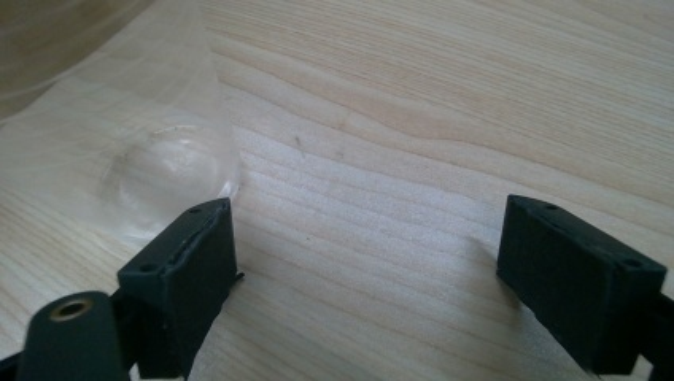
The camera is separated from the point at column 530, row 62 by 14.7 centimetres.
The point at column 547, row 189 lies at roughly 11.7 centimetres from the camera.
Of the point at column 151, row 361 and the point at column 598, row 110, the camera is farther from the point at column 598, row 110.
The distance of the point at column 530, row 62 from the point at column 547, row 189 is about 6.3 centimetres.
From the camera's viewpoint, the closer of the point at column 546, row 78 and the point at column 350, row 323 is the point at column 350, row 323.
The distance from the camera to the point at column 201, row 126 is 13.0 centimetres.
